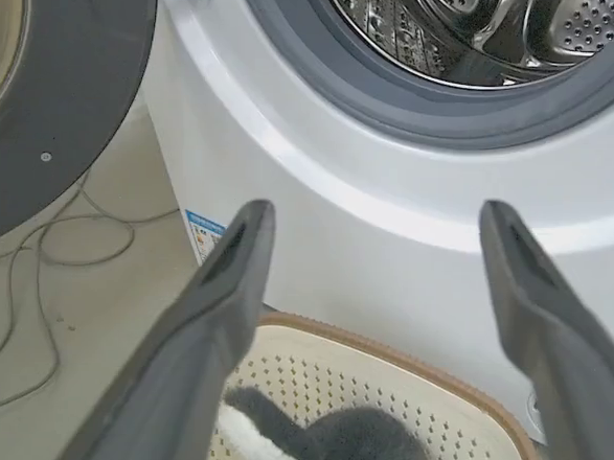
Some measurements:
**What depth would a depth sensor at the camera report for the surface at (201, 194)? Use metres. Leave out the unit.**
0.598

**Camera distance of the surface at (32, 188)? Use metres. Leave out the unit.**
0.457

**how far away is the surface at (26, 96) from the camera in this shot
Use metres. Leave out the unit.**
0.415

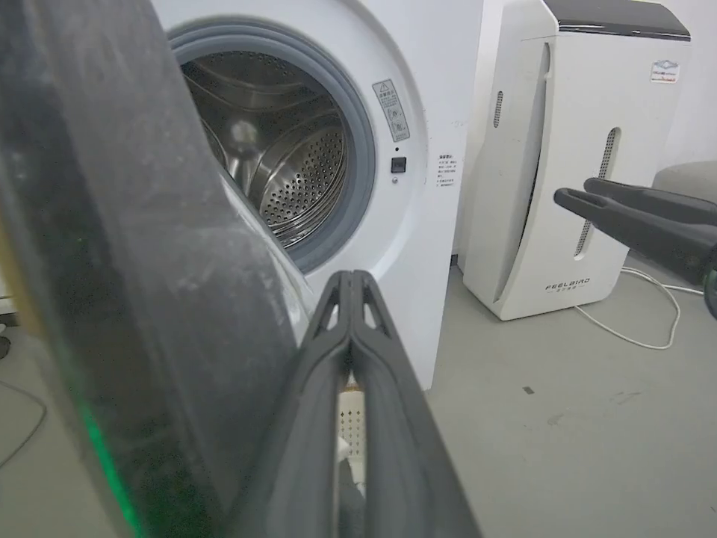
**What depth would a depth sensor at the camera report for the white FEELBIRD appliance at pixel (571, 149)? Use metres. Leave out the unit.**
0.753

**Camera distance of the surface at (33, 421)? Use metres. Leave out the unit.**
0.707

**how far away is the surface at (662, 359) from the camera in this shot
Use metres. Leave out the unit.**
0.858

